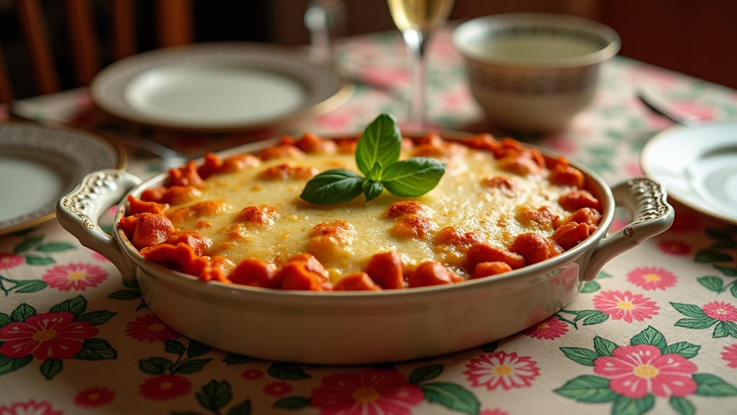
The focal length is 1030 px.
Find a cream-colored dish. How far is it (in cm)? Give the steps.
Pixel: (358, 309)
Opposite edges: (84, 243), (668, 225)
Size in the image = sqrt((668 - 84)**2 + (243 - 225)**2) = 584 px
Actual size ~ 31.7 cm
Distance = focal length * actual size / size in the image = 1030 * 31.7 / 584 = 55.9 cm
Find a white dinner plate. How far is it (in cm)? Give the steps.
Pixel: (218, 86)
Opposite edges: (90, 88), (350, 86)
Size in the image = sqrt((350 - 90)**2 + (88 - 86)**2) = 260 px
Actual size ~ 23.7 cm
Distance = focal length * actual size / size in the image = 1030 * 23.7 / 260 = 93.9 cm
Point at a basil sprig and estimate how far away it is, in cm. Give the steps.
Pixel: (376, 170)
Opposite edges: (299, 195), (443, 162)
Size in the image = sqrt((443 - 299)**2 + (195 - 162)**2) = 148 px
Actual size ~ 9.2 cm
Distance = focal length * actual size / size in the image = 1030 * 9.2 / 148 = 64.0 cm
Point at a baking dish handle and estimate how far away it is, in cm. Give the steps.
Pixel: (91, 210)
Opposite edges: (93, 172), (124, 277)
Size in the image = sqrt((124 - 93)**2 + (277 - 172)**2) = 109 px
Actual size ~ 6.7 cm
Distance = focal length * actual size / size in the image = 1030 * 6.7 / 109 = 63.3 cm
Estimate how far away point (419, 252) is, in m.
0.586
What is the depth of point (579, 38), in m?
0.913
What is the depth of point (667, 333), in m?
0.589
